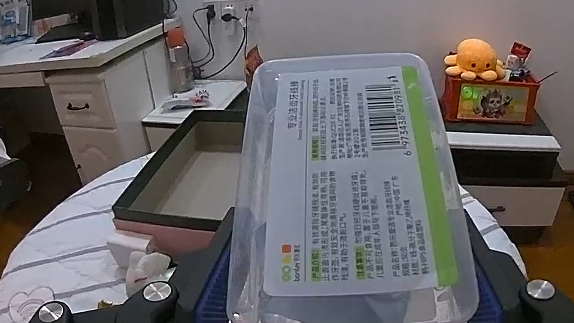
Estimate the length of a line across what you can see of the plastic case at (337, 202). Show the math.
True span ≈ 5.5 cm
Edge pixels: (236, 208), (459, 195)
Span in the image = √((459 − 236)² + (208 − 195)²) = 223 px
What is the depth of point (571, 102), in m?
1.42
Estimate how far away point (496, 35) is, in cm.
136.0
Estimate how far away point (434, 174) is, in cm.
9.4
